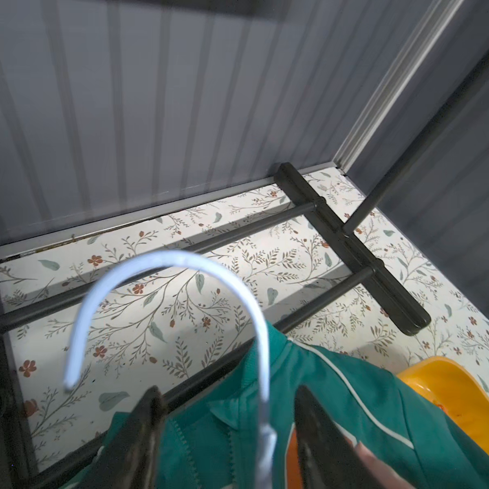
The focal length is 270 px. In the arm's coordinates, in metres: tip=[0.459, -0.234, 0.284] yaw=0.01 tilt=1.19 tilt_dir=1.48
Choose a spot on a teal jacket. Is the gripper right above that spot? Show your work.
Teal jacket: pixel (384, 416)
Spot straight below the gripper: (178, 449)
Error right in the picture ≈ 0.168 m
Error up in the picture ≈ 0.022 m
Picture right, in the arm's axes = (cos(yaw), sin(yaw)) = (cos(0.01), sin(0.01)) = (1.000, 0.010)
Picture up, in the arm's axes = (-sin(yaw), cos(yaw)) = (-0.010, 1.000)
Move = error right × picture right + error up × picture up = 0.168 × (1.000, 0.010) + 0.022 × (-0.010, 1.000) = (0.168, 0.024) m
New position = tip + move = (0.459, -0.234) + (0.168, 0.024) = (0.627, -0.210) m
Distance to move = √(0.168² + 0.024²) = 0.170 m
Lined up (within 0.02 m)? 0.170 ≥ 0.02, so no
